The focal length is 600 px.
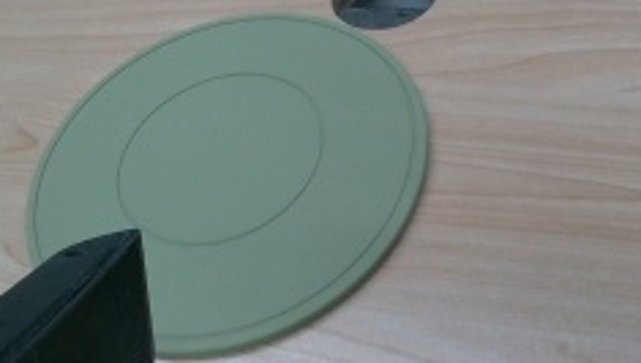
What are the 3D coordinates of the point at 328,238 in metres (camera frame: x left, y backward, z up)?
(-0.003, -0.205, -0.020)

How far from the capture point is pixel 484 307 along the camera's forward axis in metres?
0.18

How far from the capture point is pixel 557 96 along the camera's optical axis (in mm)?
220

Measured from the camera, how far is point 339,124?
23.1 cm

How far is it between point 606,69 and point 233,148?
148 mm

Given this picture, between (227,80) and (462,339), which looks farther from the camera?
(227,80)

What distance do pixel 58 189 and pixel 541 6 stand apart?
0.704 ft

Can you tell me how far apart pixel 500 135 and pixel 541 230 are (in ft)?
0.14

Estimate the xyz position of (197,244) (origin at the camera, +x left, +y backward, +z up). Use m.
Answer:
(0.044, -0.217, -0.023)

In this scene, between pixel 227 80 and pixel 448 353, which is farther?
pixel 227 80

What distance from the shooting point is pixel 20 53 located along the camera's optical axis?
0.31 metres

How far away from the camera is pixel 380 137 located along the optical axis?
0.22 meters

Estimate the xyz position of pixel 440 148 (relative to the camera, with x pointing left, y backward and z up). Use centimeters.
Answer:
(-4.5, -21.9, 1.2)

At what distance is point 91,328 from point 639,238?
0.552 ft

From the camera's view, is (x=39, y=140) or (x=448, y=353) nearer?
(x=448, y=353)

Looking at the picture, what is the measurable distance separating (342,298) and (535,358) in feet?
0.21

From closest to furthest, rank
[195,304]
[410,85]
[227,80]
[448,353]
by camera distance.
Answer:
[448,353], [195,304], [410,85], [227,80]

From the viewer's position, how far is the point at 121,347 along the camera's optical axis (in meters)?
0.08

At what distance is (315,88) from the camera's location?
0.24 metres

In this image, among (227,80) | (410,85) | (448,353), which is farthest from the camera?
(227,80)

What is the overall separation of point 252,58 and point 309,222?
0.299ft

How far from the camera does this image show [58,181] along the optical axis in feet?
0.83

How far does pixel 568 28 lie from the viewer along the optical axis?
238 millimetres
